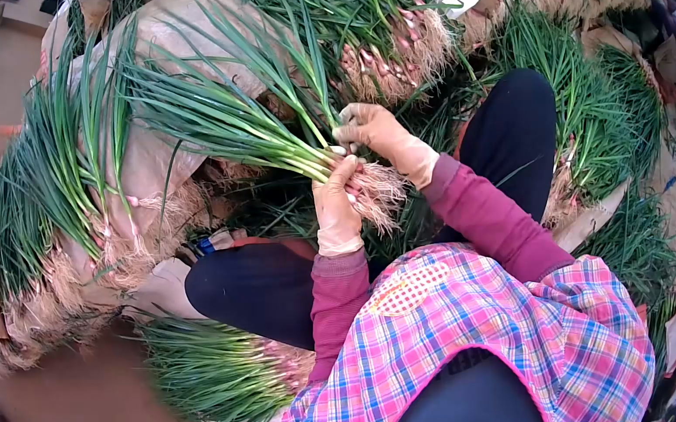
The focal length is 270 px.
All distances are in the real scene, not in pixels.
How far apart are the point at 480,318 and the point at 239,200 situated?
22.00 inches

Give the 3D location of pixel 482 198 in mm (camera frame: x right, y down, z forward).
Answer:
(202, -17, 336)

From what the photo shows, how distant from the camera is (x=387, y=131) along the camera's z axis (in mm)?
360

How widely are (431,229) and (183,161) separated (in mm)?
606

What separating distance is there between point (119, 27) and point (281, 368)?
97.6 cm

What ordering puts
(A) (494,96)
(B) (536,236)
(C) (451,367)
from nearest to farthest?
(C) (451,367)
(B) (536,236)
(A) (494,96)

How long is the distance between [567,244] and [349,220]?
57.5cm

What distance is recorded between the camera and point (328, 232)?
0.366 metres

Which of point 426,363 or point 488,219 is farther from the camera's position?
point 488,219

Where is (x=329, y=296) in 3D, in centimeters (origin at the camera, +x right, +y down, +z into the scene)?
(-1.1, 12.3, 37.3)

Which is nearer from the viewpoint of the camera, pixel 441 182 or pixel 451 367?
pixel 451 367

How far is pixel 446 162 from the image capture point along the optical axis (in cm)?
34.1

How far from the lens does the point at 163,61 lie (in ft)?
1.308

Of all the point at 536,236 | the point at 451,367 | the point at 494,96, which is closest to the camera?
the point at 451,367

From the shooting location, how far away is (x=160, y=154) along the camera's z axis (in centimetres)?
43.3

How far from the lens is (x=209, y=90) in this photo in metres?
0.393

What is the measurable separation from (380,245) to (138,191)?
535 mm

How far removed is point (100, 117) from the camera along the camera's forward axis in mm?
351

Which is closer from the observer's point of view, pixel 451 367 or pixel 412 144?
pixel 451 367

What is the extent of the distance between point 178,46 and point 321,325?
59.0 cm

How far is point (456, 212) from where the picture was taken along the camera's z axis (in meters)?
0.362

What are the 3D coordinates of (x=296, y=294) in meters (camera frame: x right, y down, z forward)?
(-0.061, 0.126, 0.388)

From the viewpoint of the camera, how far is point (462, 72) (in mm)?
592
